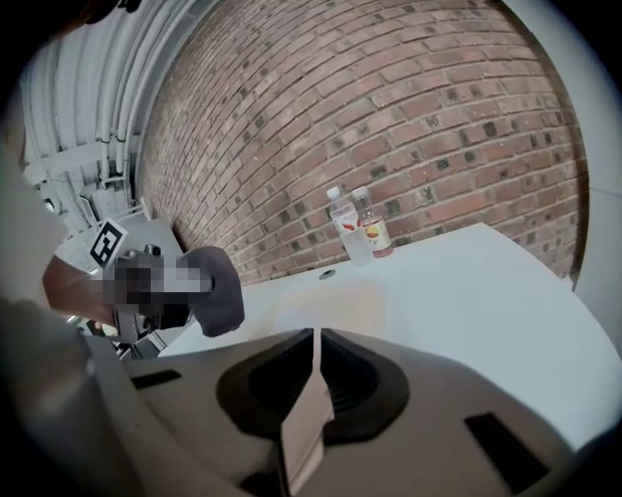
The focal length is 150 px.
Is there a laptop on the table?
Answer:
No, there isn't.
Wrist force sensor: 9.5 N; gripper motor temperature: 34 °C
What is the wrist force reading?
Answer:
The wrist force sensor reads 9.5 N.
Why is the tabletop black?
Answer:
It isn't black; it's white.
depth of the spot at (412,286)
[cm]
Answer:
24.9 centimeters.
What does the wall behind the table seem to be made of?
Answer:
The wall seems to be made of brick.
Pick the nearer of the spot at (273,272) and the spot located at (214,289).
Answer:
The spot located at (214,289).
